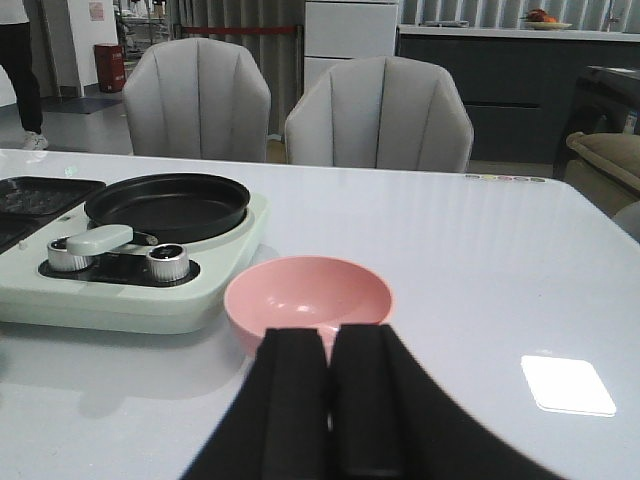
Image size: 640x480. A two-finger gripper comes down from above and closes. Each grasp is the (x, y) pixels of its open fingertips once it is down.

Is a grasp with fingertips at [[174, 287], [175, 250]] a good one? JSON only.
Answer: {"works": true}

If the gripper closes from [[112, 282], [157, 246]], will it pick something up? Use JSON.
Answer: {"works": false, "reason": "misses"}

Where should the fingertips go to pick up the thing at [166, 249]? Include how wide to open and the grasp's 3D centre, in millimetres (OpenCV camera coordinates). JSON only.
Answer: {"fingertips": [[132, 272], [201, 264]], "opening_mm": 54, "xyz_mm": [-123, 33, 407]}

